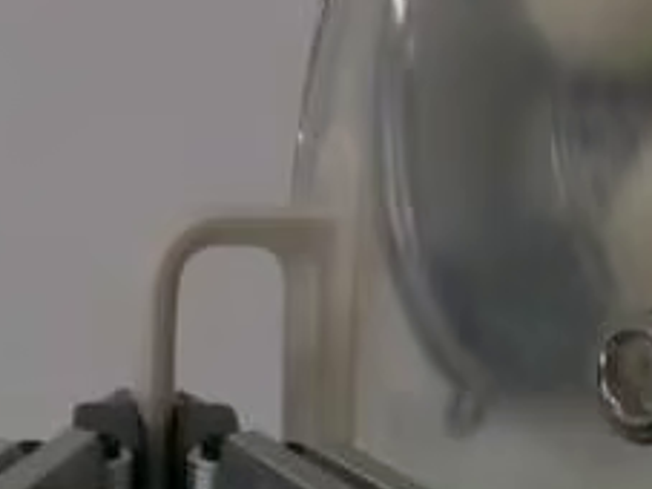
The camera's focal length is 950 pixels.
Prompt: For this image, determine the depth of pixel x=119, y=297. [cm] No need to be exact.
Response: roughly 51cm

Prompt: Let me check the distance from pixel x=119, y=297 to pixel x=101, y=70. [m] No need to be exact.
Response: roughly 0.13m

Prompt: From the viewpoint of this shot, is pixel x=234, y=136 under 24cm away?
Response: no

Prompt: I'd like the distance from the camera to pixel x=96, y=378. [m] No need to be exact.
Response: roughly 0.50m

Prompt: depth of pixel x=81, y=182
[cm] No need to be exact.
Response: roughly 51cm

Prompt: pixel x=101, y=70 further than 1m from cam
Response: no

